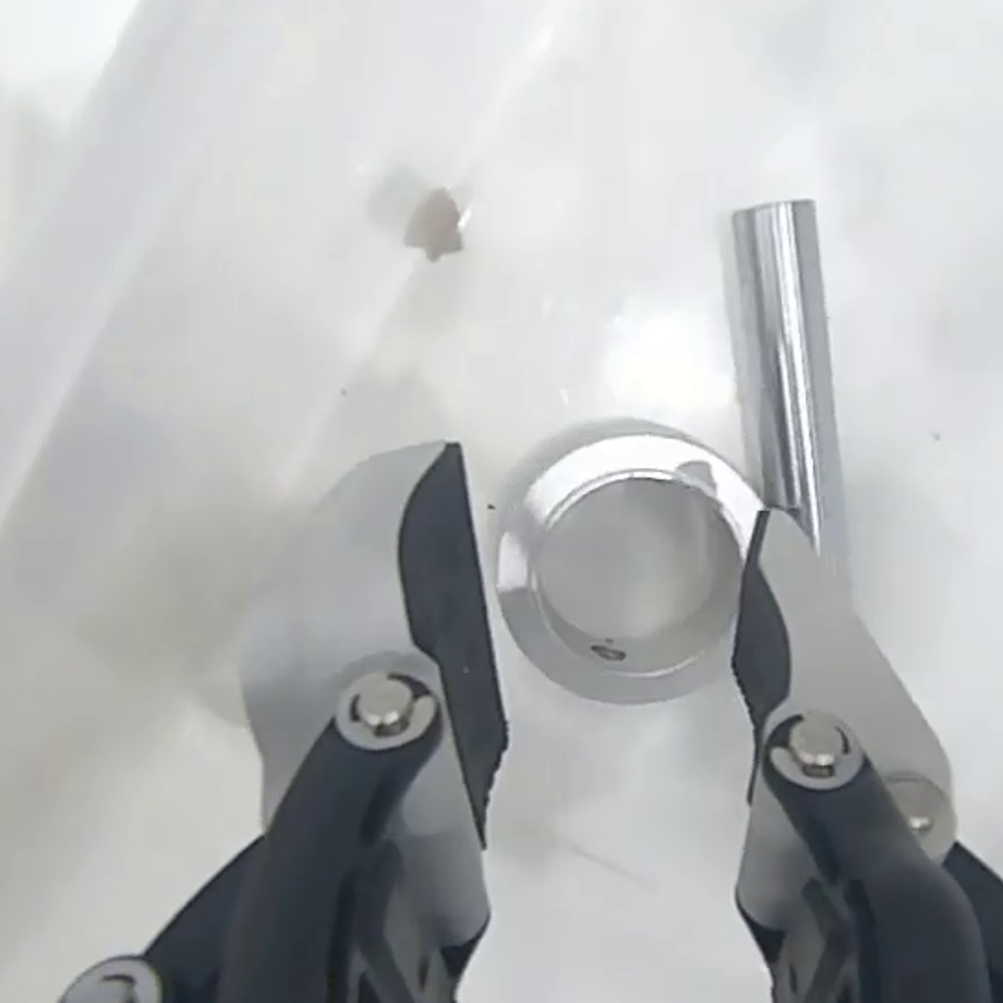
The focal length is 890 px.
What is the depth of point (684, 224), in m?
0.164
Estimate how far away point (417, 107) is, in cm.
15.4
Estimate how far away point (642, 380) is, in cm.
17.0
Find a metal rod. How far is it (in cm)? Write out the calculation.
Position in the image: (775, 319)
Edges: (742, 394), (831, 385)
Span in the image = √((831 - 742)² + (394 - 385)²) = 89 px
Actual span ≈ 1.7 cm
Distance = focal length · actual span / span in the image = 890 · 1.7 / 89 = 17.0 cm
